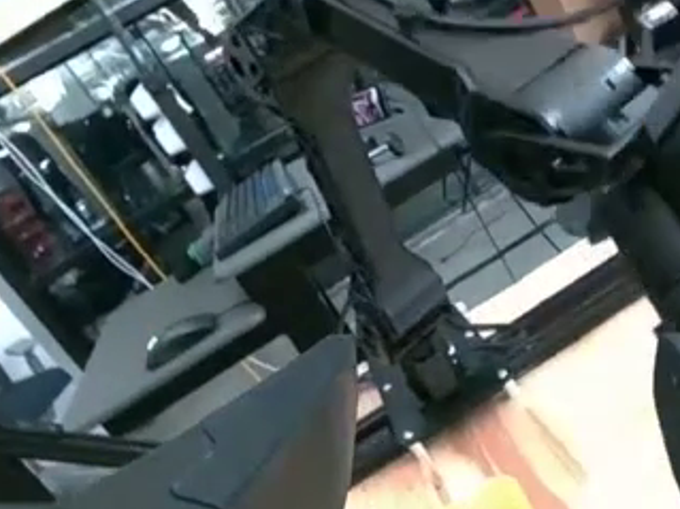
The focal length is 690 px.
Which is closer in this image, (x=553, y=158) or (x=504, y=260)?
(x=553, y=158)

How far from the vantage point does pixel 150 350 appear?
3.687ft

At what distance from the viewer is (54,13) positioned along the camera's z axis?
326.0 centimetres

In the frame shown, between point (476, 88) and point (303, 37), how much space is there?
0.483 ft

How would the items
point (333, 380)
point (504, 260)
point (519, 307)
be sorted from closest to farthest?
point (333, 380) < point (519, 307) < point (504, 260)

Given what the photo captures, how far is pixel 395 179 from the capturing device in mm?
1062

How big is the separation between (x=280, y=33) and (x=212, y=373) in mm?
755

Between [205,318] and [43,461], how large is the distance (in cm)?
47.8

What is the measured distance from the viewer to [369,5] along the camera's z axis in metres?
0.384

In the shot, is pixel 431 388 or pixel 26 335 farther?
pixel 26 335

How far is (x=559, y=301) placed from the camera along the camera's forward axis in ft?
2.338

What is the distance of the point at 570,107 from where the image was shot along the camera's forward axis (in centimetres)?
29.2

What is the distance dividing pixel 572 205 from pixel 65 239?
361.6cm

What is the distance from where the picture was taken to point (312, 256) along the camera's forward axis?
3.545 feet

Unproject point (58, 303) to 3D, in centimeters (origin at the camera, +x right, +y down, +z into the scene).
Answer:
(-138.1, 24.3, 370.5)

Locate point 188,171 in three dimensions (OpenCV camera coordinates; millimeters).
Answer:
(-489, -278, 2397)

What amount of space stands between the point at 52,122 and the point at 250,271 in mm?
2693

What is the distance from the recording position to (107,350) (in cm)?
136.9

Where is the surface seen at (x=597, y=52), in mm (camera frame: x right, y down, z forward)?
(124, -97, 314)

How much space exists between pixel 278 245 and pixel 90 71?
2.649 metres

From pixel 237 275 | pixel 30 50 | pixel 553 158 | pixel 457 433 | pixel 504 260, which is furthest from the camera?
pixel 30 50

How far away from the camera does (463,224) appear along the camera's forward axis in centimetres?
355.8

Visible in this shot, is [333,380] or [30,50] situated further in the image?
[30,50]
